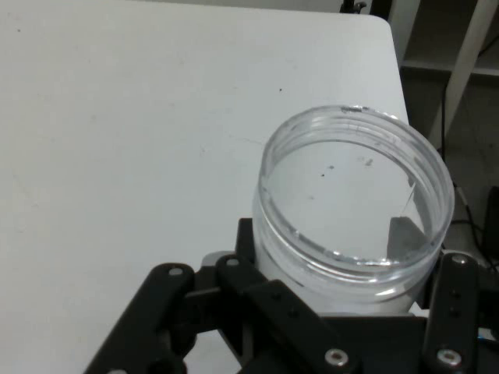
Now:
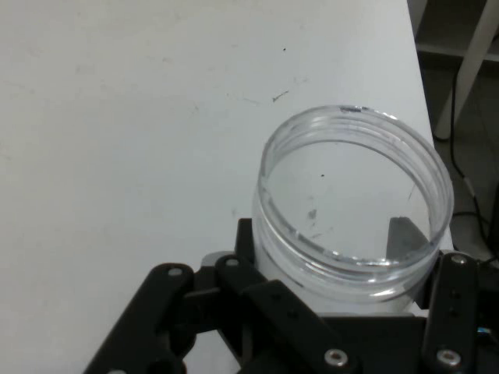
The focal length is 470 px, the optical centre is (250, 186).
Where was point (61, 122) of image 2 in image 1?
[83, 167]
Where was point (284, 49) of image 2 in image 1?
[279, 90]
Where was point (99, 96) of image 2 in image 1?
[115, 140]
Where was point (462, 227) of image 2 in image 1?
[456, 235]
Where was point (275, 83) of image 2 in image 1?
[274, 121]
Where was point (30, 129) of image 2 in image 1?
[56, 175]
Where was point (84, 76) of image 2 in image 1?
[101, 122]
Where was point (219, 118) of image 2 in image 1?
[225, 156]
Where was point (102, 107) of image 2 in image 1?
[119, 150]
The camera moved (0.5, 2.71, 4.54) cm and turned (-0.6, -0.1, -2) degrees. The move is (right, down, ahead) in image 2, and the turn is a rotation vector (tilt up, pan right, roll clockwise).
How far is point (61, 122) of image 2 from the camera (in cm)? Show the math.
In image 1: (83, 167)
Lens distortion: small
With the camera's turn undone = (83, 167) rotated by (0.6, 0.1, 2) degrees = (85, 156)
Parallax in y = 156 - 122 = 34 px
Pixels from centre = 156 - 186 = -30 px
Depth = (focal length * move down - pixels from centre * move ahead) / parallax = (470 * 2.71 - (-30) * 4.54) / 34 = (1273.7 - (-136.2)) / 34 = 1409.9 / 34 = 41.5 cm
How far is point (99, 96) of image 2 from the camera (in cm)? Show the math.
In image 1: (115, 140)
Lens distortion: small
With the camera's turn undone = (115, 140) rotated by (0.6, 0.1, 2) degrees = (118, 130)
Parallax in y = 130 - 96 = 34 px
Pixels from centre = 130 - 186 = -56 px
Depth = (focal length * move down - pixels from centre * move ahead) / parallax = (470 * 2.71 - (-56) * 4.54) / 34 = (1273.7 - (-254.24)) / 34 = 1527.94 / 34 = 44.9 cm
